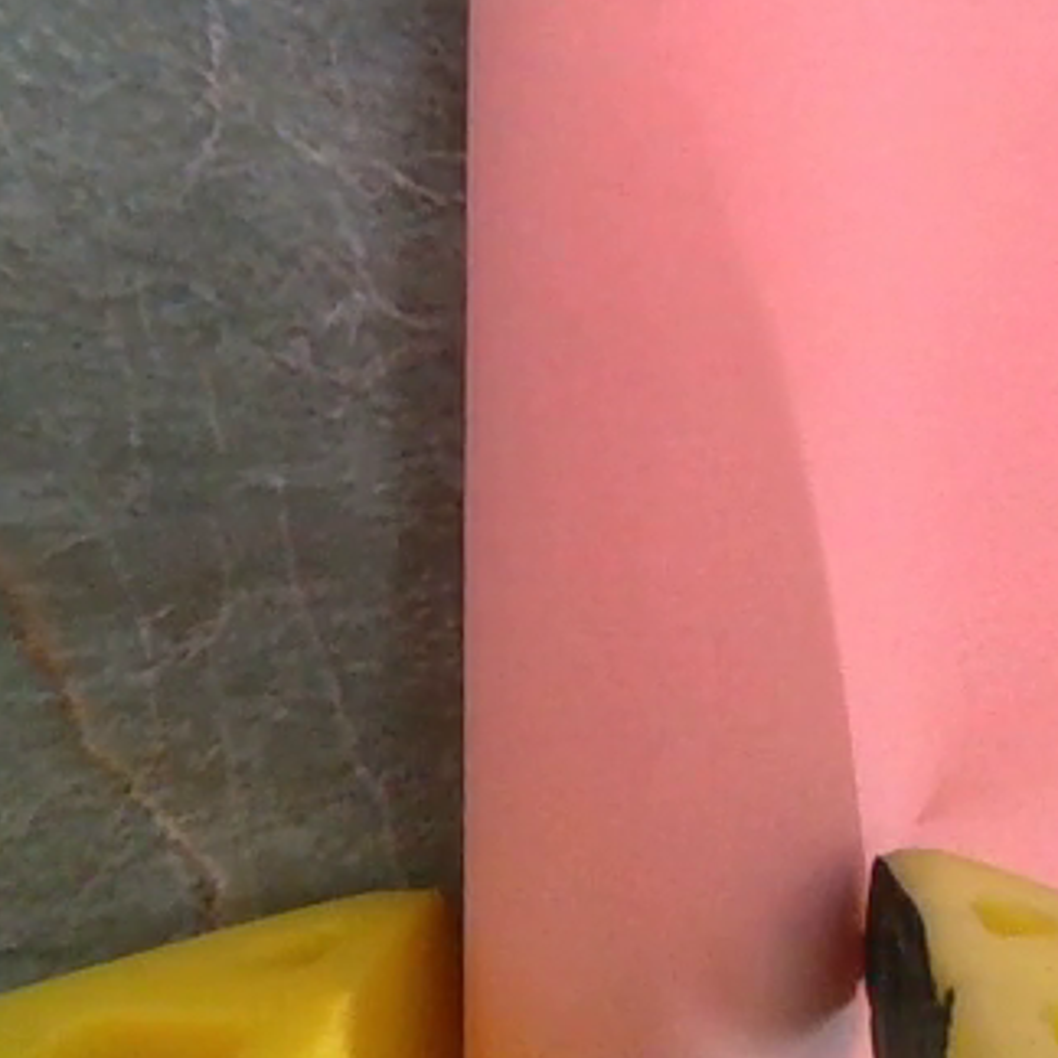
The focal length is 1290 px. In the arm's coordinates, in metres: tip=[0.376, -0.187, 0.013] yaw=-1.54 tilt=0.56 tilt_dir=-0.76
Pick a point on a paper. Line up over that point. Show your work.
Paper: at (929, 249)
Spot straight below the gripper: (644, 922)
Error right in the picture ≈ 0.025 m
Error up in the picture ≈ 0.049 m
Picture right, in the arm's axes = (cos(yaw), sin(yaw)) = (cos(-1.54), sin(-1.54)) = (0.031, -1.000)
Picture up, in the arm's axes = (-sin(yaw), cos(yaw)) = (1.000, 0.031)
Move = error right * picture right + error up * picture up = 0.025 * (0.031, -1.000) + 0.049 * (1.000, 0.031) = (0.050, -0.023) m
Goal = tip + move = (0.376, -0.187) + (0.050, -0.023) = (0.426, -0.210) m
Length of the move = sqrt(0.050^2 + (-0.023)^2) = 0.055 m
Already lined up (within 0.02 m)? 0.055 >= 0.02, so no
